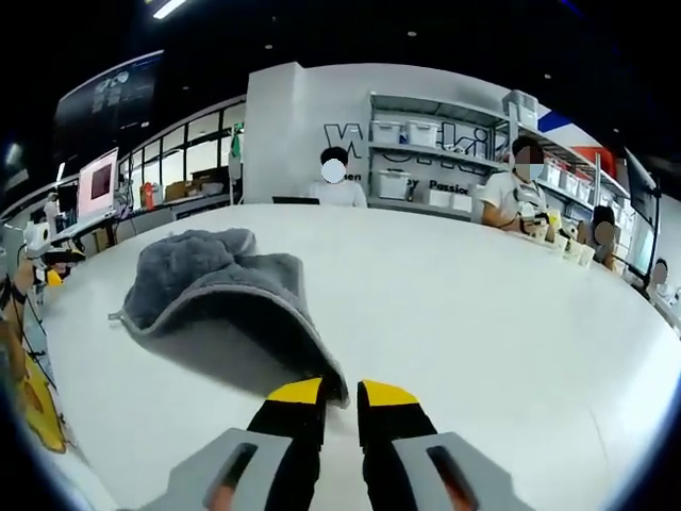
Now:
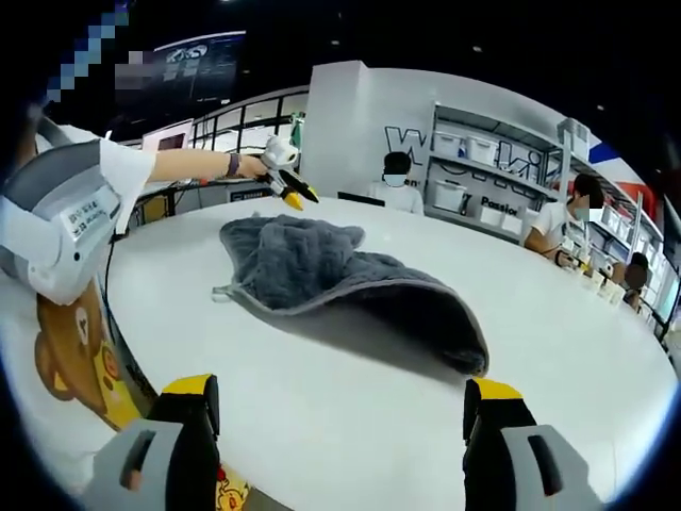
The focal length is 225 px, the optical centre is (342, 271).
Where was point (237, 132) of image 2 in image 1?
[183, 151]
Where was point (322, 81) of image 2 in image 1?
[259, 88]
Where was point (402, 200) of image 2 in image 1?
[343, 196]
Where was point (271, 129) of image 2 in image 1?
[214, 143]
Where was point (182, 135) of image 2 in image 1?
[109, 166]
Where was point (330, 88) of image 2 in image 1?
[267, 94]
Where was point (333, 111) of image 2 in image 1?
[271, 116]
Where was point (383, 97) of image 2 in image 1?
[319, 95]
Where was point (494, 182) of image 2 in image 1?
[440, 164]
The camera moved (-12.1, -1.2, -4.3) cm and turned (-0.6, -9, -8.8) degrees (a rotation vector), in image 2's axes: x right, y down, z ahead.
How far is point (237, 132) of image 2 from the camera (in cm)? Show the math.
Same point in image 1: (183, 151)
Lens distortion: too large to triangulate
Depth ≈ 372.7 cm
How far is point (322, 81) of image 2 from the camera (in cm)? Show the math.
Same point in image 1: (259, 88)
Lens distortion: too large to triangulate
Depth ≈ 233.3 cm
